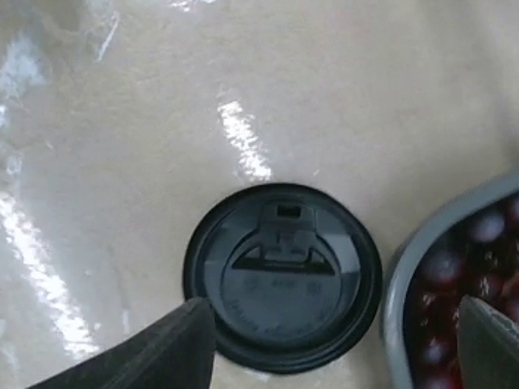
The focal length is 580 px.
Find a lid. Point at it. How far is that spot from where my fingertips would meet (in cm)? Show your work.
Where the fingertips would meet: at (335, 310), depth ≈ 14.9 cm
Lid: at (281, 260), depth ≈ 28.0 cm
Ahead = object depth - fingertip depth = 28.0 - 14.9 = 13.1 cm
Right of the fingertips ≈ -2.7 cm
Down from the fingertips ≈ -0.8 cm
Distance = sqrt(ahead^2 + right^2 + down^2) = sqrt(13.1^2 + (-2.7)^2 + (-0.8)^2) = 13.4 cm
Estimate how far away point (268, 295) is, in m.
0.285
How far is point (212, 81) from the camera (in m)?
0.285
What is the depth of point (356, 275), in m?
0.290
